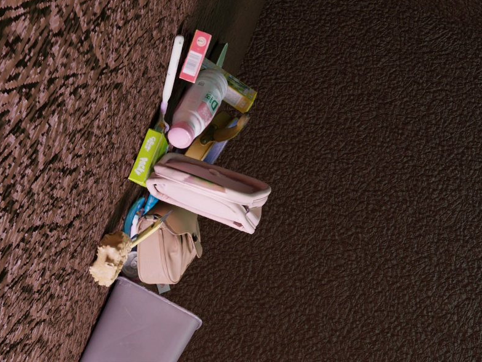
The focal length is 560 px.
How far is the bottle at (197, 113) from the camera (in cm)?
96.4
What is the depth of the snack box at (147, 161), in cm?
93.7
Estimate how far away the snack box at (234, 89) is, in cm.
109.3
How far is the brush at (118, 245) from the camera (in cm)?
91.9
